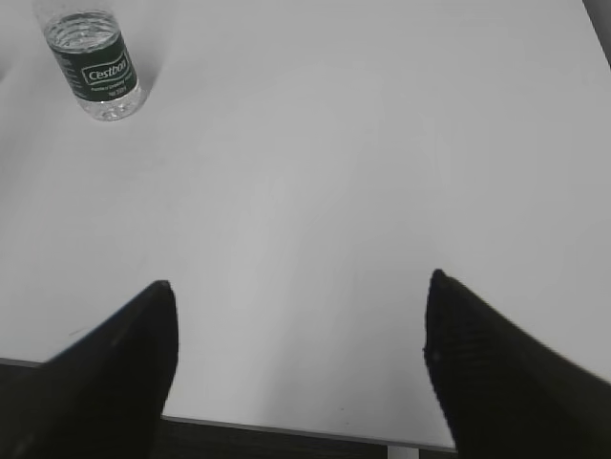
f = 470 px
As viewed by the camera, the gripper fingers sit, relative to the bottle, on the right.
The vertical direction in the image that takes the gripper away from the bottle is down.
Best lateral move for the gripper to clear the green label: right.
